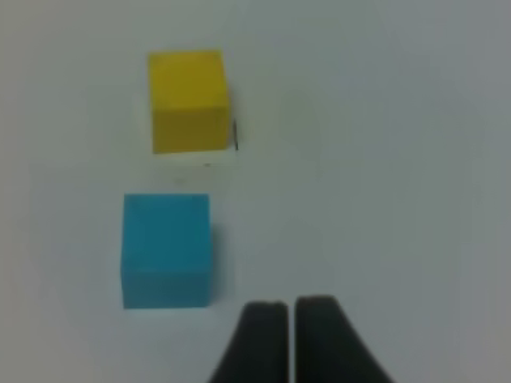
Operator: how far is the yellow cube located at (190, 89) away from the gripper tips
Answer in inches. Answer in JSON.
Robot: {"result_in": 11.6}
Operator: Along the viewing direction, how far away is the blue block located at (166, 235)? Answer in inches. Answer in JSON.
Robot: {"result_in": 14.0}
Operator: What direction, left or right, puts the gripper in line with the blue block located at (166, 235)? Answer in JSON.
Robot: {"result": "left"}
